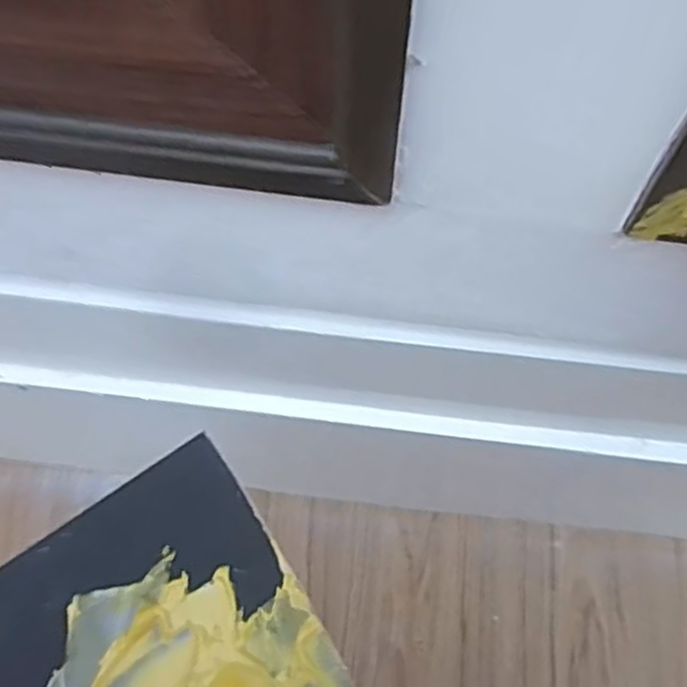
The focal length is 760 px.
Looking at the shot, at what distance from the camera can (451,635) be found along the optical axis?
60.5cm

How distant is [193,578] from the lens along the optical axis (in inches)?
10.89

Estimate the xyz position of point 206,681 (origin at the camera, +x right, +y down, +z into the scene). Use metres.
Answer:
(-0.051, 0.125, 0.266)

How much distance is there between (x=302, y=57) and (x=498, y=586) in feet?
1.60

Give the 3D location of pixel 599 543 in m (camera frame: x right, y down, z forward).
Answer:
(0.226, 0.178, 0.640)

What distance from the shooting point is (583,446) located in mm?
503

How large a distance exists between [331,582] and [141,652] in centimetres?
36.8

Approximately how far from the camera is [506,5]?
0.24 meters

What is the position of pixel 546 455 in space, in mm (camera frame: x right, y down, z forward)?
(184, 104, 671)

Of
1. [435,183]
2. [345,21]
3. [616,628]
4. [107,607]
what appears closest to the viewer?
[345,21]

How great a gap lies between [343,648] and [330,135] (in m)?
0.44

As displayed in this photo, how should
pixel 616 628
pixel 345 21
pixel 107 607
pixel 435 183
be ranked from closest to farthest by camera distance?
pixel 345 21 → pixel 107 607 → pixel 435 183 → pixel 616 628

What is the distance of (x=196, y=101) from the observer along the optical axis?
295 millimetres

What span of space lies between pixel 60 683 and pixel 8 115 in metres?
0.22

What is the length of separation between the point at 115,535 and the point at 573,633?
18.29 inches

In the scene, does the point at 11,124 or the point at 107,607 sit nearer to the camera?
the point at 107,607

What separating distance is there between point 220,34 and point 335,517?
0.46 metres

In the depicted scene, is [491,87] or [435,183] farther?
[435,183]

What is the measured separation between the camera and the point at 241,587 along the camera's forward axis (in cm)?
27.4

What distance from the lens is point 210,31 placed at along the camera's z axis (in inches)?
10.52

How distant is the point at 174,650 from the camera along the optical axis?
27.1 cm

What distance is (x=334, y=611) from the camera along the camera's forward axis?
609 mm
